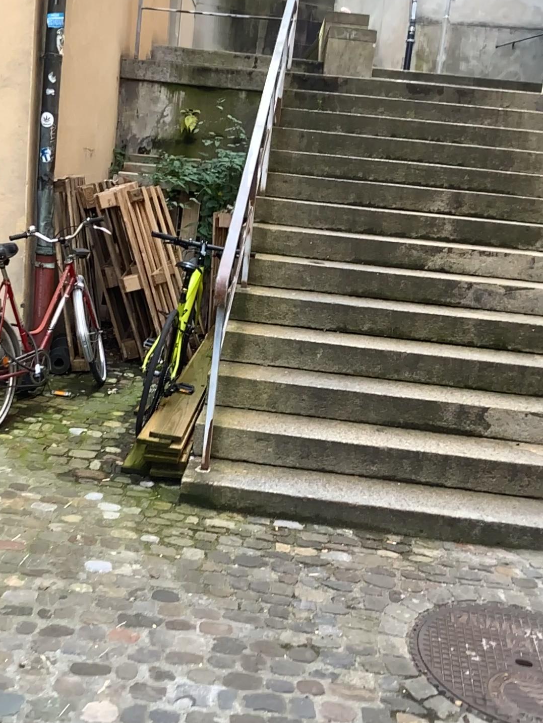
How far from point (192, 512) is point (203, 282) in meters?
1.77

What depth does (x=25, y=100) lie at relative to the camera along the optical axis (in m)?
4.54

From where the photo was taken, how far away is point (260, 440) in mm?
3867

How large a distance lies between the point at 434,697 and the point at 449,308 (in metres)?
2.75

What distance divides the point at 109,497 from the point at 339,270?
7.06ft

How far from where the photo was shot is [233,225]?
15.2ft

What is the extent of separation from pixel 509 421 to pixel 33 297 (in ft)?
9.07

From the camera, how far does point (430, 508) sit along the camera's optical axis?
3555 mm

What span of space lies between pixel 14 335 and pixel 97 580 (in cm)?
191

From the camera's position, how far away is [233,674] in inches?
95.0

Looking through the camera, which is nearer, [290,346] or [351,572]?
[351,572]

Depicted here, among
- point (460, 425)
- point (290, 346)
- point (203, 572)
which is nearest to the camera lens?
point (203, 572)

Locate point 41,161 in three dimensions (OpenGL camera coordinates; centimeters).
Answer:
(-136, 118, -470)

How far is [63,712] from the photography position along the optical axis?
2150 mm

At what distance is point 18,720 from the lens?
82.7 inches

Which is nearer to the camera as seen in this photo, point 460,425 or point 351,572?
point 351,572

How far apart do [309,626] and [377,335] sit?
2173 millimetres

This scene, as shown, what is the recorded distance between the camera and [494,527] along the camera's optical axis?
356cm

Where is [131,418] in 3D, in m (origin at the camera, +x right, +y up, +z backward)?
(-0.67, -0.27, -3.82)

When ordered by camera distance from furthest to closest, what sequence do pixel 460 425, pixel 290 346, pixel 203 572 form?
pixel 290 346 > pixel 460 425 > pixel 203 572

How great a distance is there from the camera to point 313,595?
2929 mm

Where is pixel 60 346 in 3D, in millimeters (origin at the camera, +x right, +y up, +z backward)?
(-1241, 89, -4670)
